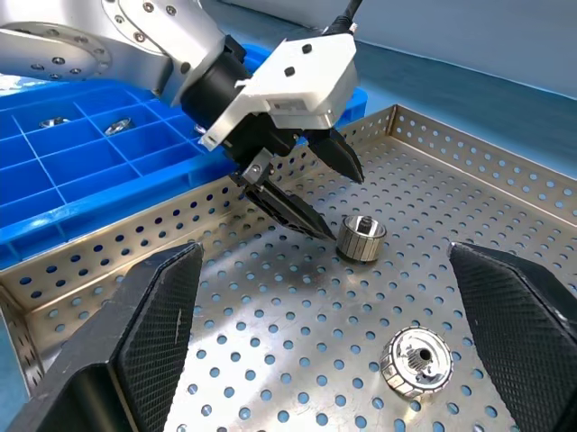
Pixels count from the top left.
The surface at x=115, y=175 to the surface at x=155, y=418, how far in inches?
approx. 10.3 inches
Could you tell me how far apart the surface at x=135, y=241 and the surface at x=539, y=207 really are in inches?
approx. 14.3 inches
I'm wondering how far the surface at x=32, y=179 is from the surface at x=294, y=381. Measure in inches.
approx. 10.5 inches
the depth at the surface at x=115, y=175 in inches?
approx. 11.4 inches
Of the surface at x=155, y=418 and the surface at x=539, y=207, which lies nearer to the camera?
the surface at x=155, y=418
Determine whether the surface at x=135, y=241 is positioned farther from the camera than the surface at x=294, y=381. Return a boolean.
true
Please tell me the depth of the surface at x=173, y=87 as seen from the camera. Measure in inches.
approx. 8.4 inches
